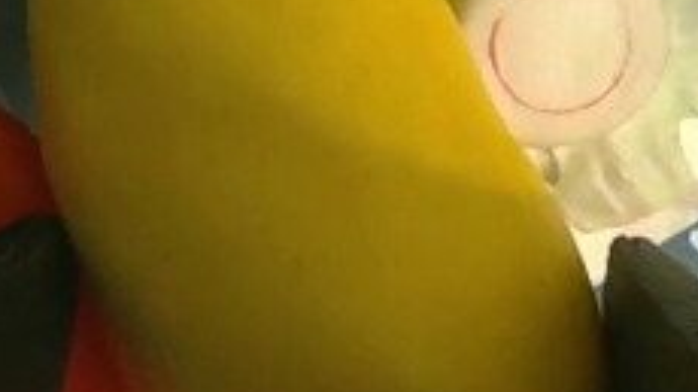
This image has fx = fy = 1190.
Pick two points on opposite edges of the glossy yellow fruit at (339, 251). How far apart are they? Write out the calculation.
Physical size ≈ 5.0 cm
Endpoints: (126, 358), (525, 158)
Size in the image = √((525 - 126)² + (358 - 158)²) = 446 px
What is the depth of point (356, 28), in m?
0.125
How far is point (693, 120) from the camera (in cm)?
18.4
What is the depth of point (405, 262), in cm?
12.1
